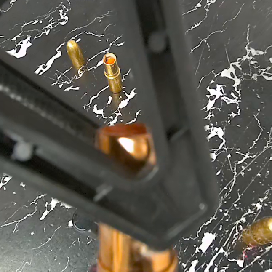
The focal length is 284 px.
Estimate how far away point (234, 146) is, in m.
0.34
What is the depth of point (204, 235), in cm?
29.8
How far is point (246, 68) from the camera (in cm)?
38.1
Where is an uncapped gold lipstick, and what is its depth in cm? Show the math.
Position in the image: (112, 73)
Opposite edges: (107, 52), (117, 93)
Size in pixels = sqrt((117 - 107)**2 + (93 - 52)**2) = 42 px
Real size ~ 5.5 cm
Distance from the camera = focal length * real size / size in pixels = 284 * 5.5 / 42 = 37.2 cm
